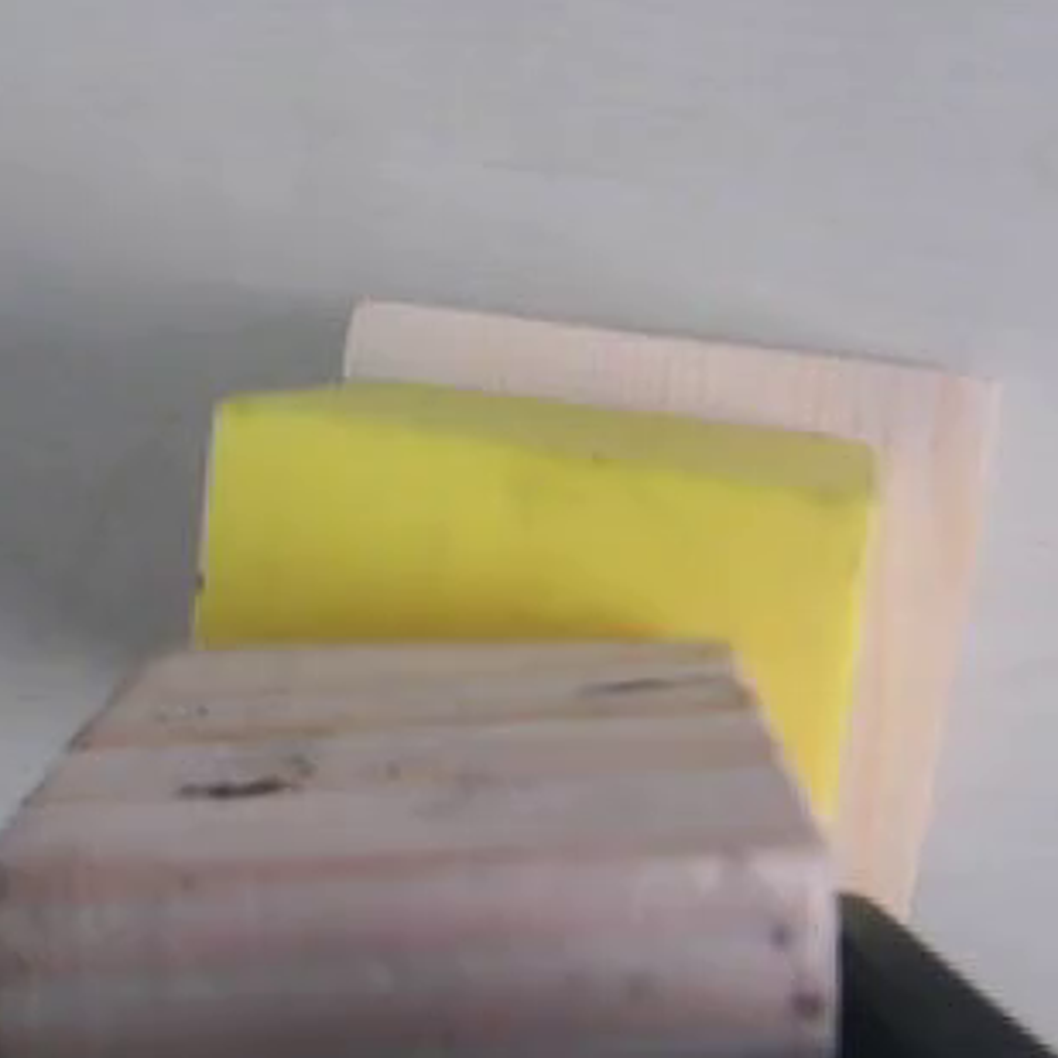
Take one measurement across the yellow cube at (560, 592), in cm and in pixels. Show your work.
Physical size ≈ 5.9 cm
Endpoints: (202, 547), (858, 630)
Size in pixels = sqrt((858 - 202)^2 + (630 - 547)^2) = 661 px
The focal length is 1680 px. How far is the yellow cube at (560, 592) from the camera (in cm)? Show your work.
Depth = focal length * physical size / size in pixels = 1680 * 5.9 / 661 = 15.0 cm
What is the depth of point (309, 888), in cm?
9.0
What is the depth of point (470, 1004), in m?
0.09
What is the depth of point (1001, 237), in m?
0.27
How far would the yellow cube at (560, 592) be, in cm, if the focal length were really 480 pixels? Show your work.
Depth = focal length * physical size / size in pixels = 480 * 5.9 / 661 = 4.3 cm
